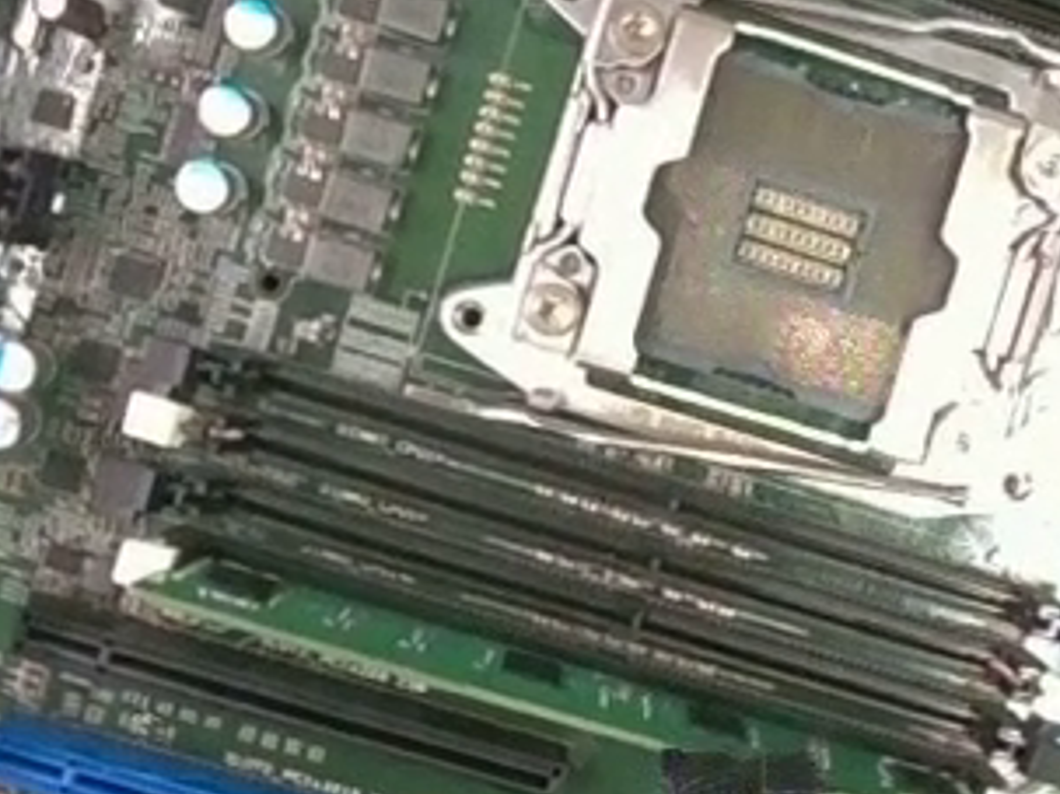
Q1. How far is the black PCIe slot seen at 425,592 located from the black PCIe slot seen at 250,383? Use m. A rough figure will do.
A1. 0.04 meters

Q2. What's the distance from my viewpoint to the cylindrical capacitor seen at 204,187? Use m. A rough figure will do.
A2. 0.22 meters

